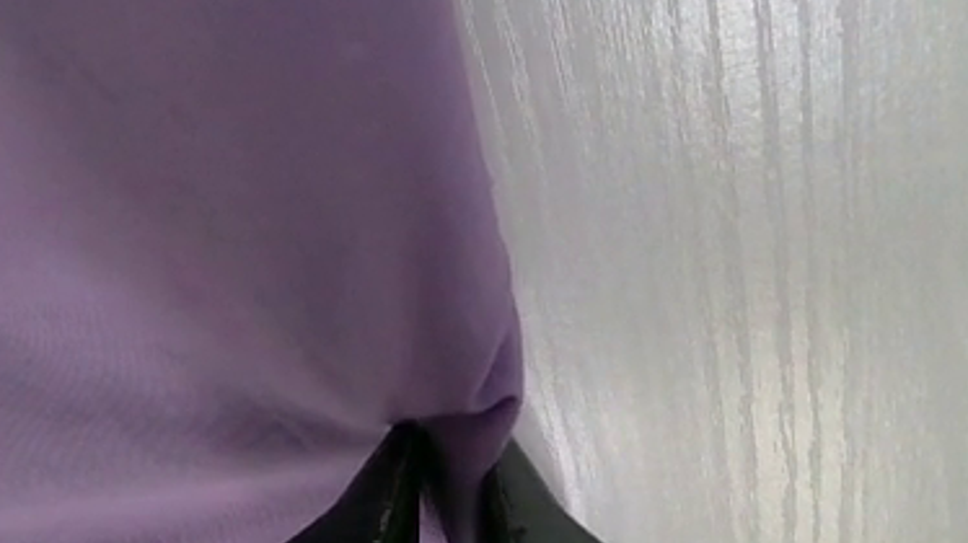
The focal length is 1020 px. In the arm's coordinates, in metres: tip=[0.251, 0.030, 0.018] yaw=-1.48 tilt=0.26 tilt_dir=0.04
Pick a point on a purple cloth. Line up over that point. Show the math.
Purple cloth: at (24, 174)
Going straight down, the gripper lands at: (445, 449)
Offset right in the picture ≈ -0.049 m
Offset up in the picture ≈ 0.047 m
Picture right, in the arm's axes = (cos(yaw), sin(yaw)) = (cos(-1.48), sin(-1.48)) = (0.091, -0.996)
Picture up, in the arm's axes = (-sin(yaw), cos(yaw)) = (0.996, 0.091)
Move = offset right · picture right + offset up · picture up = -0.049 · (0.091, -0.996) + 0.047 · (0.996, 0.091) = (0.042, 0.053) m
Goal = tip + move = (0.251, 0.030) + (0.042, 0.053) = (0.293, 0.083) m
Distance to move = √(0.042² + 0.053²) = 0.068 m
Already lined up (within 0.02 m)? 0.068 ≥ 0.02, so no
